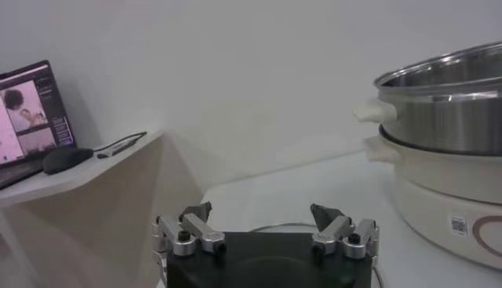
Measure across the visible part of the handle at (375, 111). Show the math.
Actual span ≈ 5.9 cm
Edge pixels: (352, 111), (396, 111)
Span in the image = 396 − 352 = 44 px
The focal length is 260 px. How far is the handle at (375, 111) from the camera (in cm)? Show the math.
Distance = focal length × actual span ÷ span in the image = 260 × 5.9 ÷ 44 = 34.9 cm
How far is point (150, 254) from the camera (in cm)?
88.8
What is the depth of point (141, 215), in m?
0.843
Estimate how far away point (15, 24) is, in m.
0.716
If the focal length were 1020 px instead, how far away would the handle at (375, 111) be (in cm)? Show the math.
Distance = focal length × actual span ÷ span in the image = 1020 × 5.9 ÷ 44 = 136.8 cm
